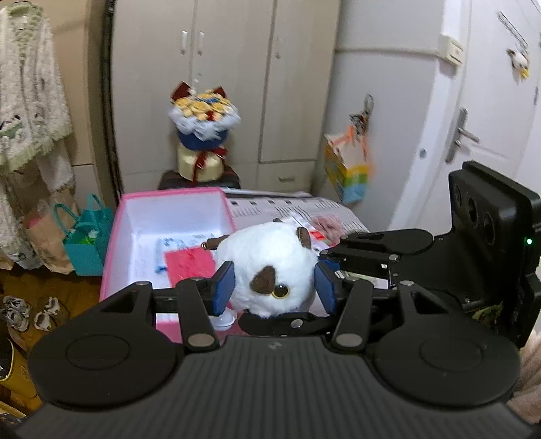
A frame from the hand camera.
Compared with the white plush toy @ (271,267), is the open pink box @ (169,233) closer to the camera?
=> no
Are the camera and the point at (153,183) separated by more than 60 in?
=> no
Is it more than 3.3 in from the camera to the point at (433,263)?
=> yes
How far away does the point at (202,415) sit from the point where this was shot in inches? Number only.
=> 1.3
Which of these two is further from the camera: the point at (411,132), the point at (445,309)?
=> point at (411,132)
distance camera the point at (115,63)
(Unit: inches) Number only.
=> 30.6
